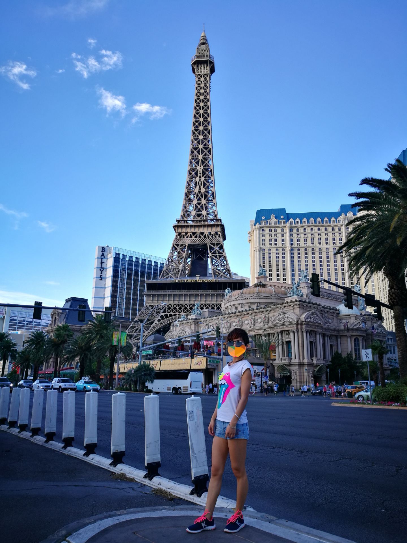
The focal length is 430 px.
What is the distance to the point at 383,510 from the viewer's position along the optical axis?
5242 millimetres

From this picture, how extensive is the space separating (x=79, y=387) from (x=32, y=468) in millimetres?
39550

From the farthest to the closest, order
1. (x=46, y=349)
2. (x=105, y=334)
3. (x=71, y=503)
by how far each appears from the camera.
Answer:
1. (x=46, y=349)
2. (x=105, y=334)
3. (x=71, y=503)

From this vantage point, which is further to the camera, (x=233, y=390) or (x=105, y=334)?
(x=105, y=334)

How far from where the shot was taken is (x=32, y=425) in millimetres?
11016

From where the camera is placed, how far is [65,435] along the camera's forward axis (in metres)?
9.26

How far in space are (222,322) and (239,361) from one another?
70240mm

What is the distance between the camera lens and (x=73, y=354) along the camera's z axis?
6525cm

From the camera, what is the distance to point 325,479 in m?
6.70

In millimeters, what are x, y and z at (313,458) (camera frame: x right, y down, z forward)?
(2111, 3585, 8258)

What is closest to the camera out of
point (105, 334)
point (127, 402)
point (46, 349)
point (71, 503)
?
point (71, 503)

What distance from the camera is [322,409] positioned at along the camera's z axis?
21734 millimetres

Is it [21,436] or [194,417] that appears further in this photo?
[21,436]

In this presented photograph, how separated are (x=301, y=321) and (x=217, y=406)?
5814cm

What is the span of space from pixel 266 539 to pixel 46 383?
44.7 meters

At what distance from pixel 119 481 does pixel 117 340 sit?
130 feet

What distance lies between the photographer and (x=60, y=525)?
14.8 feet

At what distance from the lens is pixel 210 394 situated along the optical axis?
164ft

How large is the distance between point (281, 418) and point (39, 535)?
13.1m

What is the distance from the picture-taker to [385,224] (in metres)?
24.2

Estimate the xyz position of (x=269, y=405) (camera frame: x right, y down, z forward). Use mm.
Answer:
(3714, 7546, 24234)

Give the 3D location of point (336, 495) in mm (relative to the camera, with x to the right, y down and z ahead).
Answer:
(1828, 3064, 5906)

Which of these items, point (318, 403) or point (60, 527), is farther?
point (318, 403)
